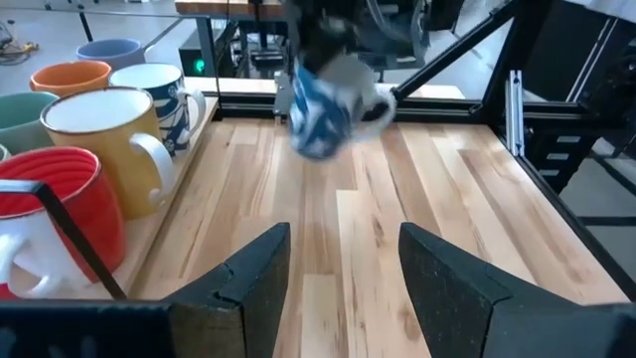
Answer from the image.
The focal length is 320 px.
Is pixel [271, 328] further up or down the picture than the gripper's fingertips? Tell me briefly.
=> In the picture, pixel [271, 328] appears further down.
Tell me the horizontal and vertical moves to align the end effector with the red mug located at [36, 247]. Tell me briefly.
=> About 21cm to the left and 7cm down.
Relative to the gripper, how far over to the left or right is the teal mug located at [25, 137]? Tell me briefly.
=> Something like 30cm to the left.
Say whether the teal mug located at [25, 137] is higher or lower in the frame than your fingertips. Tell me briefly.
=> The teal mug located at [25, 137] is higher in the frame.
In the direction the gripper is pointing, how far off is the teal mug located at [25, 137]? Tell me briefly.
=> Something like 21cm.
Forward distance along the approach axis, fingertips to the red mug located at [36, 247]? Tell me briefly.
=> The red mug located at [36, 247]: 10cm.
